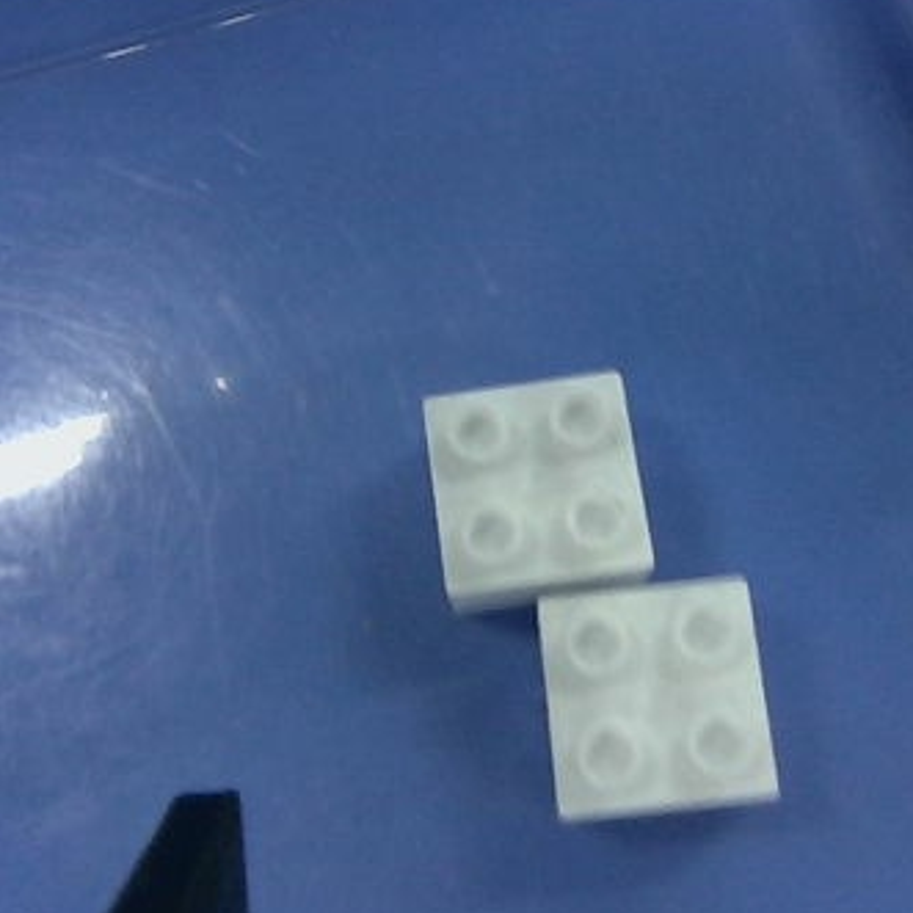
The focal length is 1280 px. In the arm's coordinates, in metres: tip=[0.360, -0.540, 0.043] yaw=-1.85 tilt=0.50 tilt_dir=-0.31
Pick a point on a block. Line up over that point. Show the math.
Block: at (652, 666)
Where the gripper would land: (614, 827)
Gap right in the picture ≈ 0.006 m
Gap up in the picture ≈ 0.023 m
Picture right, in the arm's axes = (cos(yaw), sin(yaw)) = (cos(-1.85), sin(-1.85)) = (-0.276, -0.961)
Picture up, in the arm's axes = (-sin(yaw), cos(yaw)) = (0.961, -0.276)
Move = gap right × picture right + gap up × picture up = 0.006 × (-0.276, -0.961) + 0.023 × (0.961, -0.276) = (0.020, -0.012) m
Goal = tip + move = (0.360, -0.540) + (0.020, -0.012) = (0.380, -0.552) m
Length of the move = √(0.020² + (-0.012)²) = 0.023 m
Already lined up (within 0.02 m)? 0.023 ≥ 0.02, so no
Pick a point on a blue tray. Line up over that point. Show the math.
Blue tray: at (701, 45)
Where the gripper would land: (614, 827)
Gap right in the picture ≈ 0.024 m
Gap up in the picture ≈ 0.142 m
Picture right, in the arm's axes = (cos(yaw), sin(yaw)) = (cos(-1.85), sin(-1.85)) = (-0.276, -0.961)
Picture up, in the arm's axes = (-sin(yaw), cos(yaw)) = (0.961, -0.276)
Move = gap right × picture right + gap up × picture up = 0.024 × (-0.276, -0.961) + 0.142 × (0.961, -0.276) = (0.130, -0.062) m
Goal = tip + move = (0.360, -0.540) + (0.130, -0.062) = (0.490, -0.602) m
Length of the move = √(0.130² + (-0.062)²) = 0.144 m
Already lined up (within 0.02 m)? 0.144 ≥ 0.02, so no
